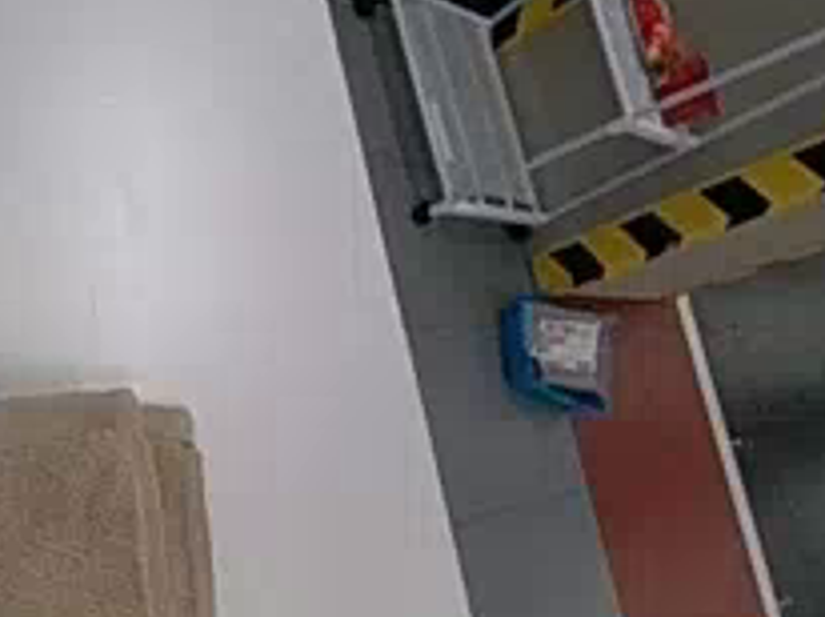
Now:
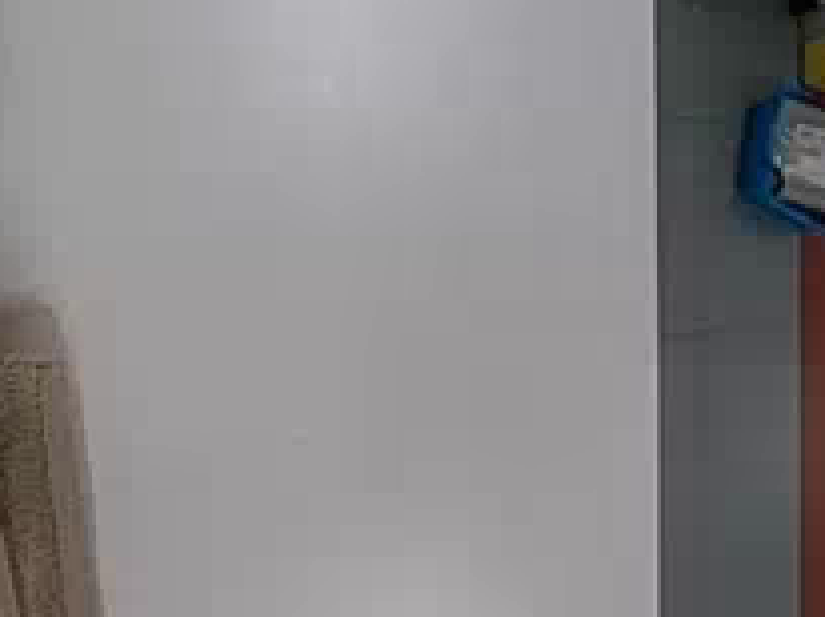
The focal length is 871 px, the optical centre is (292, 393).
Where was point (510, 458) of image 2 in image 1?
[296, 436]
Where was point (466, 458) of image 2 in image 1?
[255, 432]
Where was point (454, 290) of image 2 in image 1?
[221, 287]
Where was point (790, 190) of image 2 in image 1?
[549, 374]
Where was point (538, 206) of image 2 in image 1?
[283, 231]
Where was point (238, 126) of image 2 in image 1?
[13, 137]
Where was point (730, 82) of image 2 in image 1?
[478, 293]
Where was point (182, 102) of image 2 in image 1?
out of view
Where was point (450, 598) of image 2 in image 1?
[261, 562]
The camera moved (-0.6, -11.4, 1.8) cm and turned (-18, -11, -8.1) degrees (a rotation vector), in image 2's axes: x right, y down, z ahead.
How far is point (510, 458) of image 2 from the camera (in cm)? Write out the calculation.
Same point in image 1: (296, 436)
Lens distortion: small
Corrected for the turn = (296, 436) rotated by (18, 11, 8.1) degrees = (483, 168)
Disparity in y = 168 - 458 = -290 px
Pixels from centre = 168 - 393 = -225 px
Depth = (focal length * move down - pixels from centre * move ahead) / disparity = (871 * (-11.4) - (-225) * 1.8) / (-290) = (-9929.4 - (-405)) / (-290) = -9524.4 / (-290) = 32.8 cm
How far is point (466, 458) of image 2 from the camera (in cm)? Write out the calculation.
Same point in image 1: (255, 432)
Lens distortion: small
Corrected for the turn = (255, 432) rotated by (18, 11, 8.1) degrees = (441, 158)
Disparity in y = 158 - 458 = -300 px
Pixels from centre = 158 - 393 = -235 px
Depth = (focal length * move down - pixels from centre * move ahead) / disparity = (871 * (-11.4) - (-235) * 1.8) / (-300) = (-9929.4 - (-423)) / (-300) = -9506.4 / (-300) = 31.7 cm
